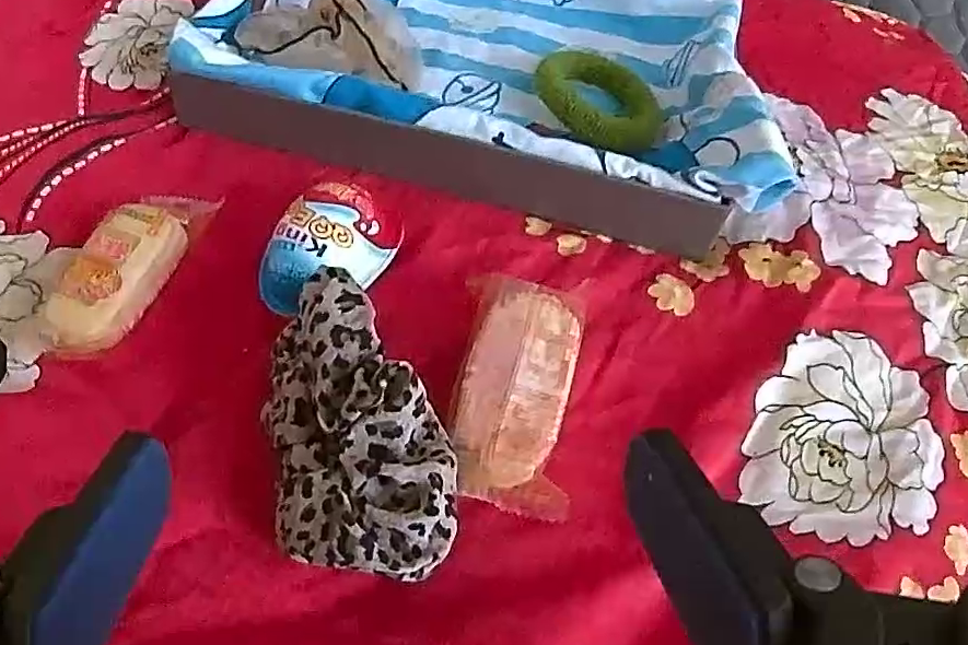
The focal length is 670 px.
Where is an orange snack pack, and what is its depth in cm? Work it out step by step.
Pixel: (519, 378)
Edges: (455, 393), (567, 403)
Apparent size = √((567 - 455)² + (403 - 393)²) = 112 px
True size ≈ 4.1 cm
Depth = focal length × true size / apparent size = 670 × 4.1 / 112 = 24.5 cm
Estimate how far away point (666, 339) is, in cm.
27.2
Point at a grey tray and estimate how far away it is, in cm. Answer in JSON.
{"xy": [442, 160], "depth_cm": 31.9}
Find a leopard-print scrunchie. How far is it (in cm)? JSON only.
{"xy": [354, 438], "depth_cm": 20.1}
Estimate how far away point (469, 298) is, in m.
0.28
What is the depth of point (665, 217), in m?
0.30
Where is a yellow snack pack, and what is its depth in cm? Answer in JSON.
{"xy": [114, 274], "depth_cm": 26.5}
